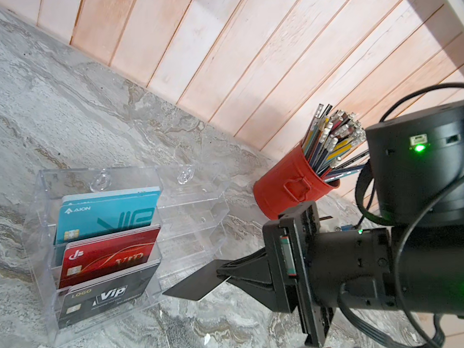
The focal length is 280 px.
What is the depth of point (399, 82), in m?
0.567
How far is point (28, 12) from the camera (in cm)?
43.2
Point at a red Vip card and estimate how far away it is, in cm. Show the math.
Position in the image: (98, 256)
Opposite edges: (62, 266), (153, 244)
Size in the image = sqrt((153 - 62)^2 + (266 - 244)^2) = 94 px
Physical size: about 8.2 cm
Distance = focal length * physical size / size in the image = 280 * 8.2 / 94 = 24.4 cm
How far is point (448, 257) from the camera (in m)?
0.171
